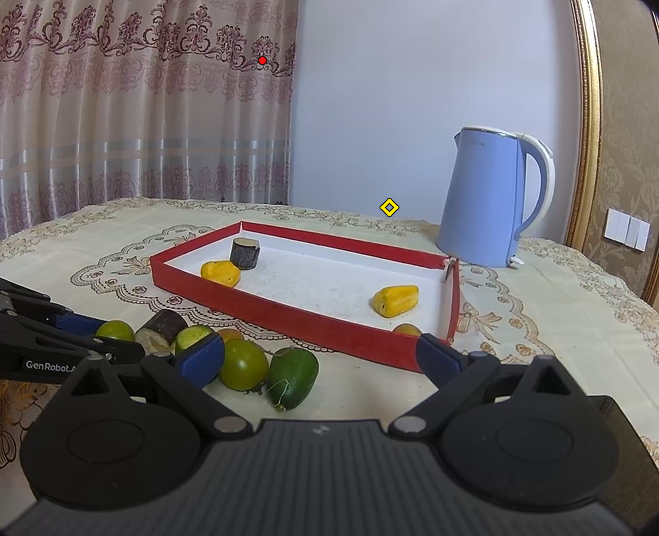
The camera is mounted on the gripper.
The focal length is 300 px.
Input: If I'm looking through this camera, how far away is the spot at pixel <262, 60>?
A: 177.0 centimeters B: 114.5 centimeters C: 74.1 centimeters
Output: B: 114.5 centimeters
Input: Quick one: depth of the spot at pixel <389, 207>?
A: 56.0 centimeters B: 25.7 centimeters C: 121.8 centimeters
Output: C: 121.8 centimeters
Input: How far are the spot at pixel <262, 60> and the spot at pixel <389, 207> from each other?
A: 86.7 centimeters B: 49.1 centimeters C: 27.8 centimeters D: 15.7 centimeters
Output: A: 86.7 centimeters
